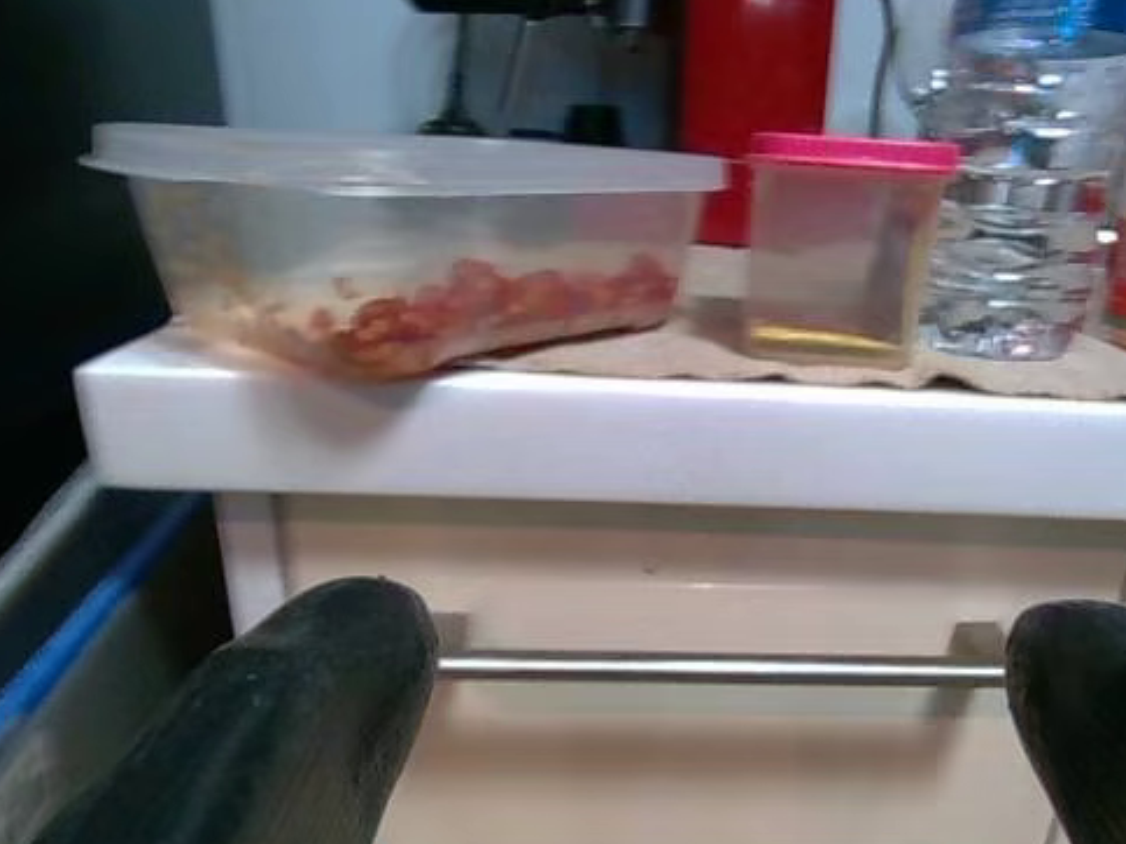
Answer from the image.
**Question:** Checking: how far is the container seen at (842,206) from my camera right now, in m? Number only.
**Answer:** 0.297

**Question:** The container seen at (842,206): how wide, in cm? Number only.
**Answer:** 5.7

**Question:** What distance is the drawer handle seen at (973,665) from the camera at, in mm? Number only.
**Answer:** 338

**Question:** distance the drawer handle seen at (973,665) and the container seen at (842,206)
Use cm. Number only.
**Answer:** 16.5

